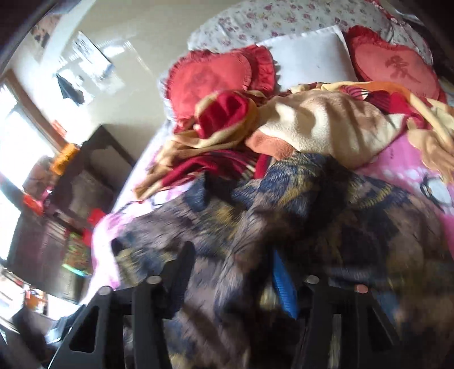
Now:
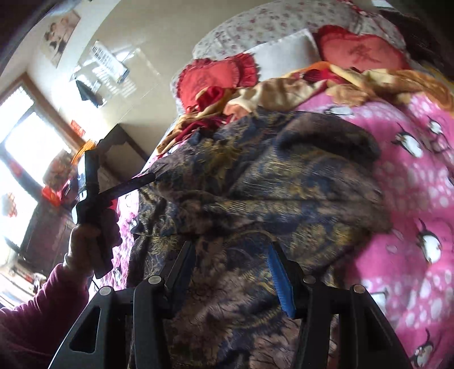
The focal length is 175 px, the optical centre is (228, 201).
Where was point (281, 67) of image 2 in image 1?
[307, 69]
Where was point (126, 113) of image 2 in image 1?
[111, 113]
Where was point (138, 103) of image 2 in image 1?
[123, 102]
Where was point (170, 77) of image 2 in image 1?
[160, 72]
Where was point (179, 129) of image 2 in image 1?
[168, 167]
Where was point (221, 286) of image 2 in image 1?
out of view
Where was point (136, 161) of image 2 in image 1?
[121, 165]
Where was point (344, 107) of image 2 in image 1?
[439, 182]
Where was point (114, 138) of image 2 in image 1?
[97, 141]
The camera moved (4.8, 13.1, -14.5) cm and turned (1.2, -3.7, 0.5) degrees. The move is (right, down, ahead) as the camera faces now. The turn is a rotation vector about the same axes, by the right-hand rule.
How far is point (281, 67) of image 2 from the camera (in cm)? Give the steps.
Same point in image 1: (307, 69)
Lens distortion: too large to triangulate
Estimated depth ≈ 47.9 cm
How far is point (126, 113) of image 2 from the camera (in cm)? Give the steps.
Same point in image 1: (111, 113)
Lens distortion: too large to triangulate
Estimated depth ≈ 132.6 cm
